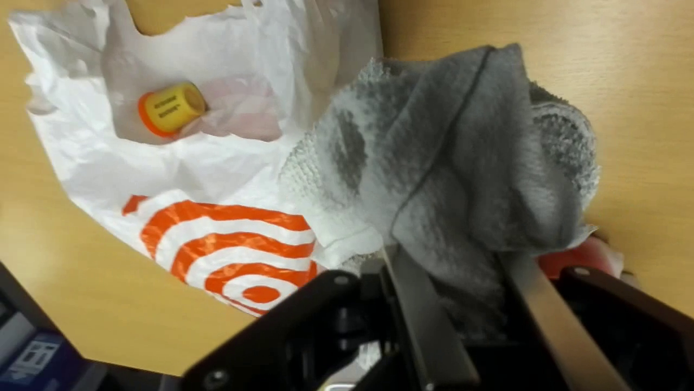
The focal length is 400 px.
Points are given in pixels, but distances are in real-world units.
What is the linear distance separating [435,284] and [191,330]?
0.846 m

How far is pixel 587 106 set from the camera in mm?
371

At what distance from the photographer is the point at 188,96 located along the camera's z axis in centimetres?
41.8

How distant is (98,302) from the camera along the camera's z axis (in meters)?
0.854

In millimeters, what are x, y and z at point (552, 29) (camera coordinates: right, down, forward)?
(173, -143, 339)

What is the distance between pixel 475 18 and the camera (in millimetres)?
347

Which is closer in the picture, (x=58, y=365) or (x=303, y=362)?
(x=303, y=362)

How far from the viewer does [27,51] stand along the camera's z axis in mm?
345

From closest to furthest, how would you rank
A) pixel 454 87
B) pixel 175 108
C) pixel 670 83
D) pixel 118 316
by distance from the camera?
pixel 454 87
pixel 670 83
pixel 175 108
pixel 118 316

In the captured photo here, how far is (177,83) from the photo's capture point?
440 mm

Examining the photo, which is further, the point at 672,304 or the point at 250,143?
the point at 672,304

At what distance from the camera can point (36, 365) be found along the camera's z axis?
11.884 ft

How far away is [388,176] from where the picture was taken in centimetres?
12.3

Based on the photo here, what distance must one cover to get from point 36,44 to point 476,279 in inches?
16.11

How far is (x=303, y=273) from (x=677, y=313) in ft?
1.208

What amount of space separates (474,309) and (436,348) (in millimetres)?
37

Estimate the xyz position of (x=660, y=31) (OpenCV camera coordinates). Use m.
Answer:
(0.252, -0.135, 0.323)

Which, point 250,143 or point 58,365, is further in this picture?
point 58,365

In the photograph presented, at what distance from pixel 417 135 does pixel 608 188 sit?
386 millimetres

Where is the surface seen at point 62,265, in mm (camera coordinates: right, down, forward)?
(-566, 132, 785)

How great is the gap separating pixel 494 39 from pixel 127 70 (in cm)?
37.4

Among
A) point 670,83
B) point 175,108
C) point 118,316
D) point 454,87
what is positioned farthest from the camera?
point 118,316

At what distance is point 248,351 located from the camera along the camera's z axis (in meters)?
0.087
